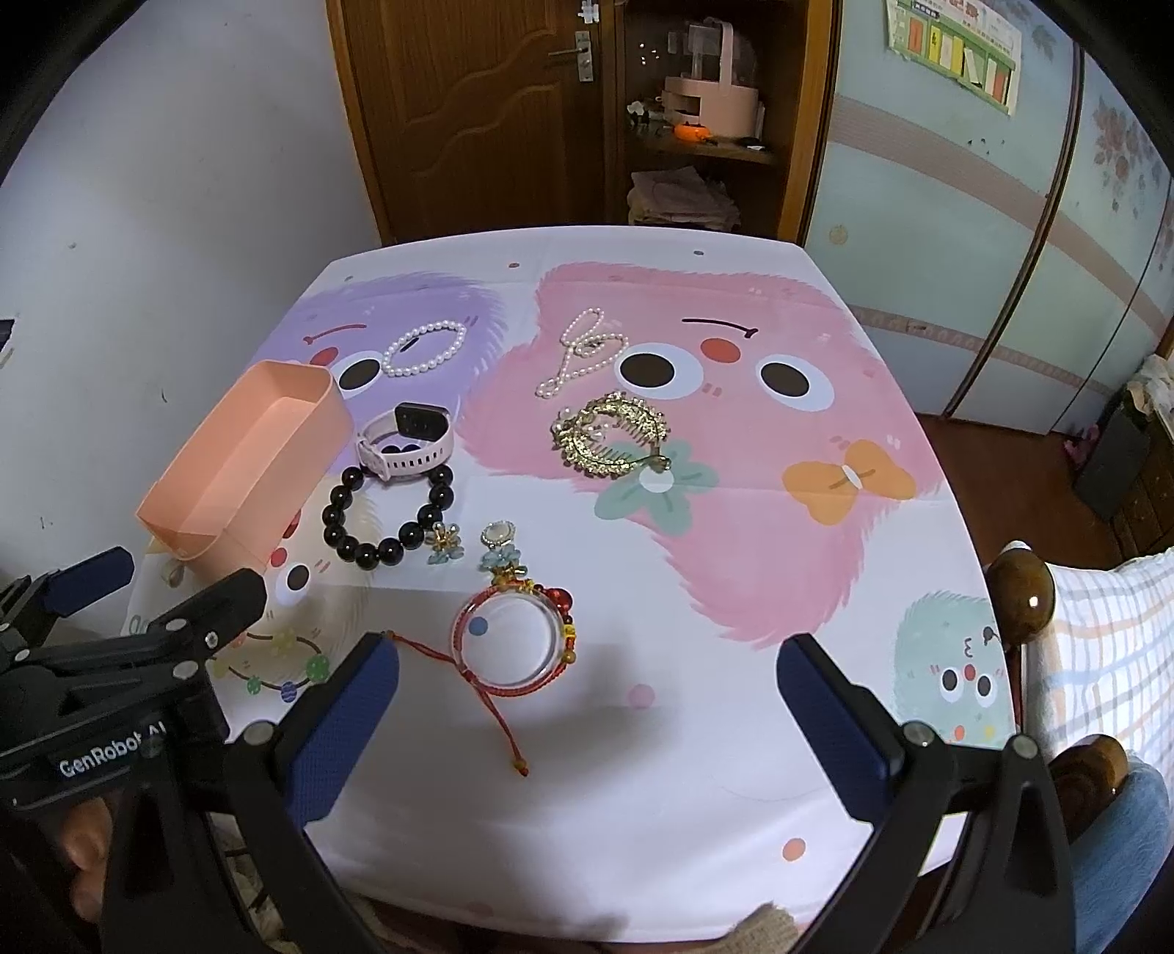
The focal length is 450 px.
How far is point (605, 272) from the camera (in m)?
0.422
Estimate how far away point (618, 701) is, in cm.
20.0
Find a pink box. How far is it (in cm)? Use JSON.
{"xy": [226, 501], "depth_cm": 27.2}
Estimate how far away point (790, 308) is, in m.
0.387
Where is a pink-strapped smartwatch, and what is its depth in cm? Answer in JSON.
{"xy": [422, 425], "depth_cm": 28.7}
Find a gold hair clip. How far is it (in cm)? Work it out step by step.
Position in the image: (577, 432)
Edges: (555, 442), (668, 428)
Apparent size = sqrt((668 - 555)**2 + (442 - 428)**2) = 114 px
True size ~ 7.6 cm
Depth = focal length * true size / apparent size = 450 * 7.6 / 114 = 30.0 cm
